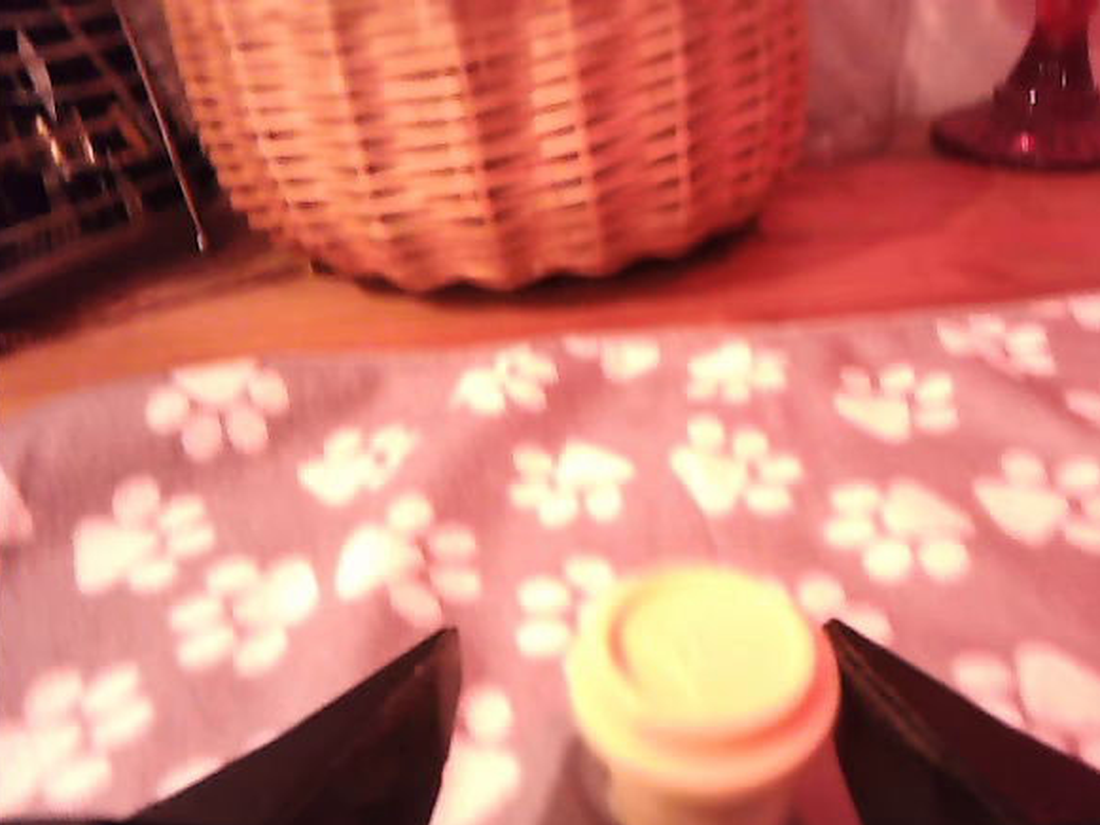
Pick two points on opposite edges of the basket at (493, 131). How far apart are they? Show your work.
True size ≈ 20.7 cm
Edge pixels: (203, 145), (801, 145)
Size in pixels = 801 - 203 = 598 px
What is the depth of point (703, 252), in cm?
32.4
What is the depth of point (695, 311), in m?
0.287
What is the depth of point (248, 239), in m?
0.362
